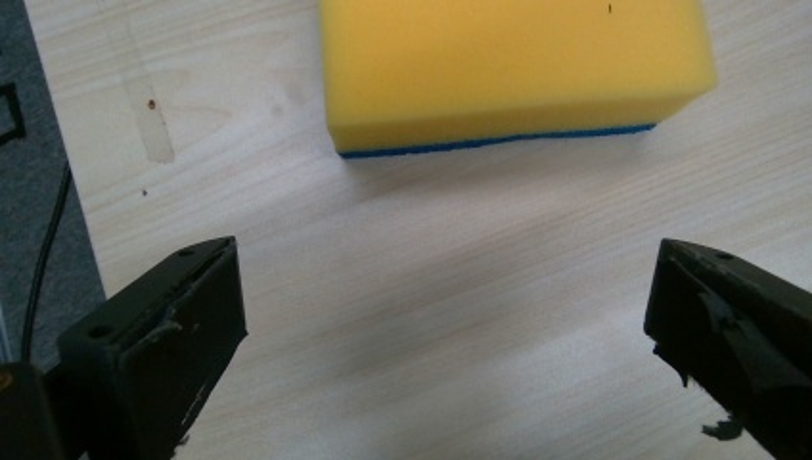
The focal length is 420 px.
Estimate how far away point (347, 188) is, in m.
0.149
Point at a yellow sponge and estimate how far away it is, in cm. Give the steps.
Position in the image: (454, 73)
Opposite edges: (324, 78), (715, 78)
Apparent size = 715 − 324 = 391 px
Real size ≈ 11.2 cm
Distance from the camera = focal length × real size / apparent size = 420 × 11.2 / 391 = 12.0 cm
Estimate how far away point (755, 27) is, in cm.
15.4
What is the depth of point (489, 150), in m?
0.150
